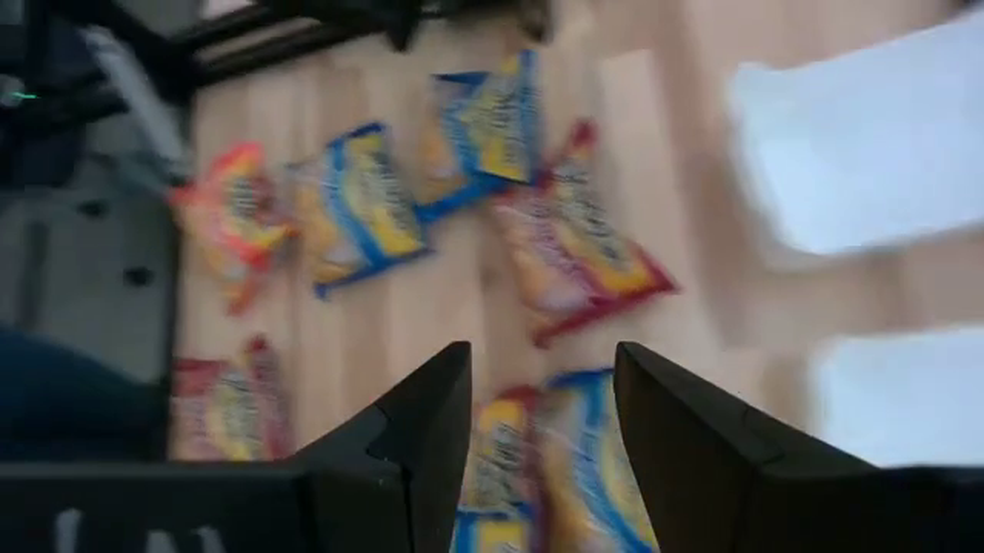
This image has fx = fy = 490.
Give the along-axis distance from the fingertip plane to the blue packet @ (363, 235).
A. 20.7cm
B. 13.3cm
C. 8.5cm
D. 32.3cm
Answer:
D
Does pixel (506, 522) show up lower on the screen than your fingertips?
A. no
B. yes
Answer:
B
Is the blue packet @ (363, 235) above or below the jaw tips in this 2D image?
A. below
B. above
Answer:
B
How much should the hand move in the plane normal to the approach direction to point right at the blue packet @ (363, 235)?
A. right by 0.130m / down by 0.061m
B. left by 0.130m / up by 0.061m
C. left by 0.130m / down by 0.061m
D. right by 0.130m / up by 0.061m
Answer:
C
